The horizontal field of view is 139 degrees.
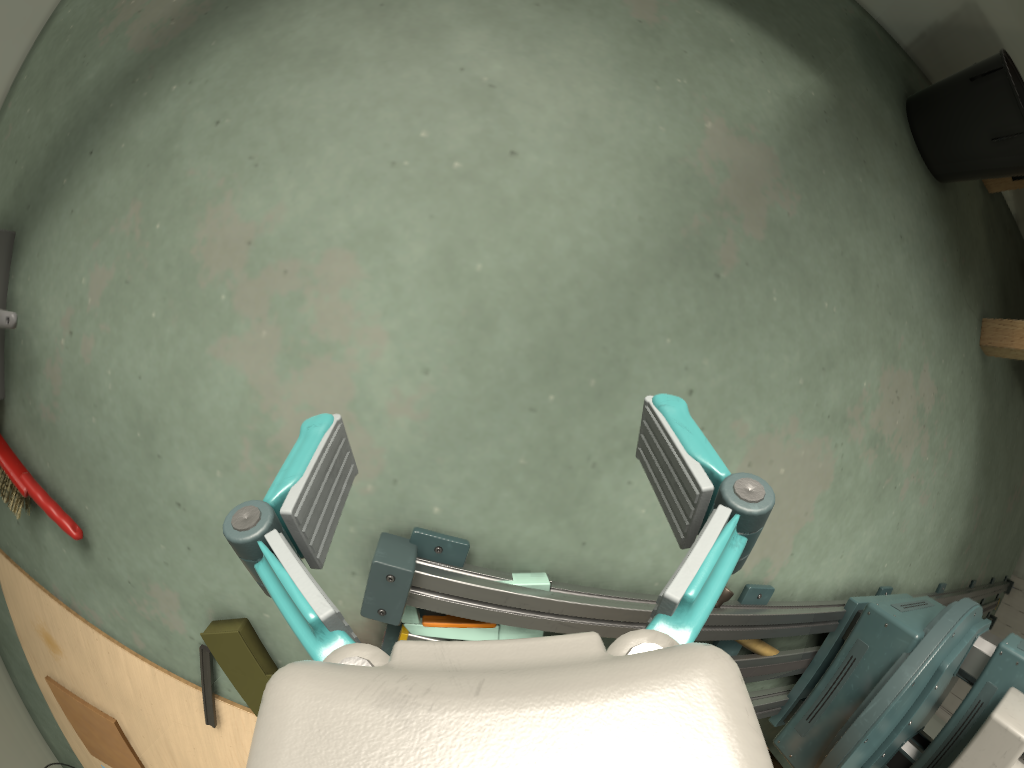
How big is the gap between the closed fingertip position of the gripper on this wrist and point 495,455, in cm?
27.3

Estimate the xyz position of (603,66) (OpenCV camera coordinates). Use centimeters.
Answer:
(10.1, -34.9, 36.7)

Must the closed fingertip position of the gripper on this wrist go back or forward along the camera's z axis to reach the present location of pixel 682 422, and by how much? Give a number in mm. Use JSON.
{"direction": "back", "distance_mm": 20}

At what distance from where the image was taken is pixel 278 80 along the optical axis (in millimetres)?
320

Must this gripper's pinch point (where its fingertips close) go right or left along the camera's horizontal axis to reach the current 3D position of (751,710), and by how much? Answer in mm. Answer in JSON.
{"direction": "right", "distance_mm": 38}

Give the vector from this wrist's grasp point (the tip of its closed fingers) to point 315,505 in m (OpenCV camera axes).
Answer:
(-0.047, 0.016, -0.033)

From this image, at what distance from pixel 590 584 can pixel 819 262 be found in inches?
19.49

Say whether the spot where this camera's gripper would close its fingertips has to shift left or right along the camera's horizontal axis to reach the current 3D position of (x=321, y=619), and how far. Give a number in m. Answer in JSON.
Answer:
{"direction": "left", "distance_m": 0.030}

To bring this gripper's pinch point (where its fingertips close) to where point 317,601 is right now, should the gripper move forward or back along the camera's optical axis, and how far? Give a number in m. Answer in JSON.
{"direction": "back", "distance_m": 0.066}

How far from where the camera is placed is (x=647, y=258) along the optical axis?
0.400m

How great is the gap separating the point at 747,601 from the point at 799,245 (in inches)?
18.80

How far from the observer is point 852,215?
43.5cm

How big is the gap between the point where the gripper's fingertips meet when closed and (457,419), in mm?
262

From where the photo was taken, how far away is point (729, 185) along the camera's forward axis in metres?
0.403

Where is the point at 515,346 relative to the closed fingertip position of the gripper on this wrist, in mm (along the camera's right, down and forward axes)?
(9, -51, 257)

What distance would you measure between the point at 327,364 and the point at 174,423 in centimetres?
19.9

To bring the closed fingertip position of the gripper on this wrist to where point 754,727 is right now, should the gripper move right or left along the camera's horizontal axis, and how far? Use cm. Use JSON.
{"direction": "right", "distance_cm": 3.7}

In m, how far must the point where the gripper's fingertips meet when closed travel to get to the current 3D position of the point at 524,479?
0.286

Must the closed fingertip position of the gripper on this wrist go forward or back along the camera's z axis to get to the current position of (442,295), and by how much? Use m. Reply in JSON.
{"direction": "forward", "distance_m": 0.242}

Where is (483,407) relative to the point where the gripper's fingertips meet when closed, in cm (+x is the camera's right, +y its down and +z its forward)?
(-2.1, 0.5, 26.0)
